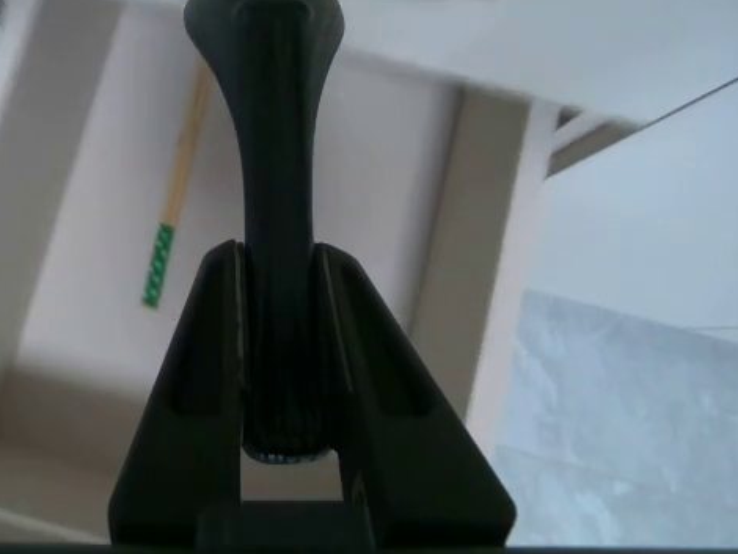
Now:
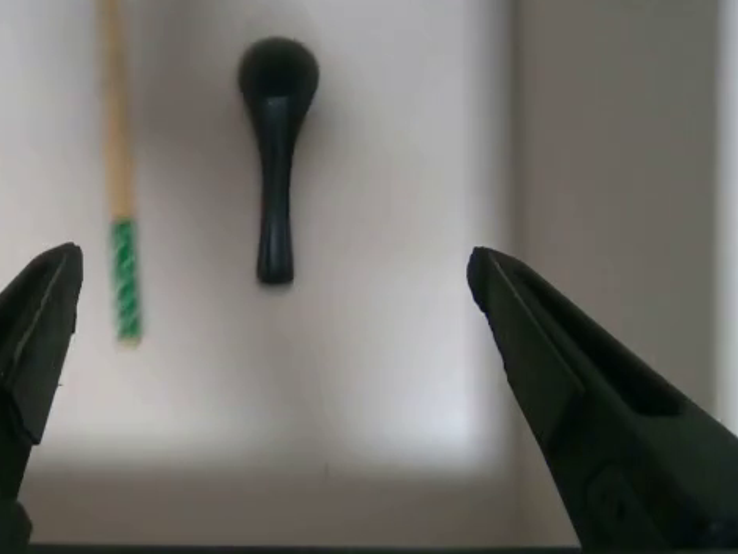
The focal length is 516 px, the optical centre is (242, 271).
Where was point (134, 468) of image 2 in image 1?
[120, 398]
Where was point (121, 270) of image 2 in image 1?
[156, 258]
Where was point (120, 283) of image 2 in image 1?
[152, 266]
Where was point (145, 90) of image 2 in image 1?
[208, 147]
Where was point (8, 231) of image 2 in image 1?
[87, 210]
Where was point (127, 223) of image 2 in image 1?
[170, 228]
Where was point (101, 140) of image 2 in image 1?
[169, 170]
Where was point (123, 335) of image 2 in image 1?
[143, 301]
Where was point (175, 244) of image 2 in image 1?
[196, 251]
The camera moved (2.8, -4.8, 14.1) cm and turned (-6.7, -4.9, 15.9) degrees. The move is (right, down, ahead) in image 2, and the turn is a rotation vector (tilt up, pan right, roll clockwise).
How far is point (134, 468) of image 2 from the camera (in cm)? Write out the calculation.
Same point in image 1: (120, 398)
Lens distortion: small
Without the rotation = (120, 398) rotated by (6.7, 4.9, -15.9) degrees = (197, 356)
Disparity in y = 356 - 468 = -112 px
Pixels from centre = 356 - 271 = 85 px
Depth = (focal length × move down - pixels from centre × move ahead) / disparity = (516 × (-4.8) - 85 × 14.1) / (-112) = (-2476.8 - 1198.5) / (-112) = -3675.3 / (-112) = 32.8 cm
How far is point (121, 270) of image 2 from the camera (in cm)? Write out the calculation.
Same point in image 1: (156, 258)
Lens distortion: small
Without the rotation = (156, 258) rotated by (6.7, 4.9, -15.9) degrees = (191, 216)
Disparity in x = 191 - 121 = 70 px
Pixels from centre = 191 - 242 = -51 px
Depth = (focal length × move right - pixels from centre × move ahead) / disparity = (516 × 2.8 - (-51) × 14.1) / 70 = (1444.8 - (-719.1)) / 70 = 2163.9 / 70 = 30.9 cm
